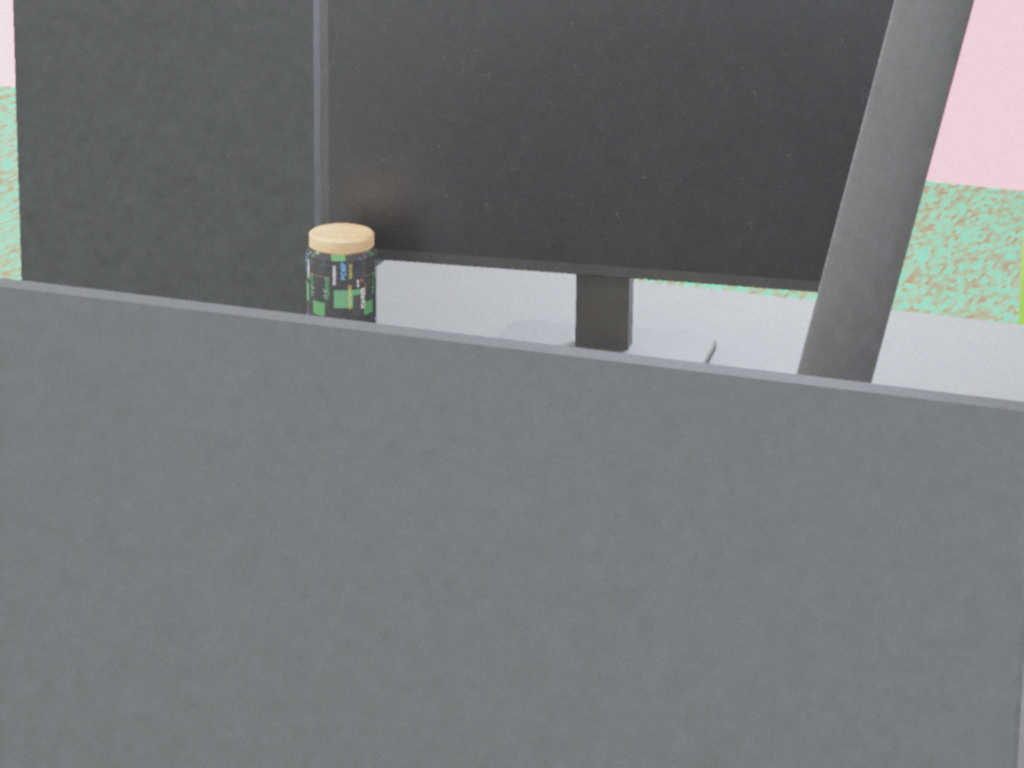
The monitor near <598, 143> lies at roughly 3.66 m from the camera.
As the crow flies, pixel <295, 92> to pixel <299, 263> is 0.21 m.
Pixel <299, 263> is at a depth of 4.29 m.
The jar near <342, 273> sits 3.65 m from the camera.
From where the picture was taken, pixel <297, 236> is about 4.28 m away.
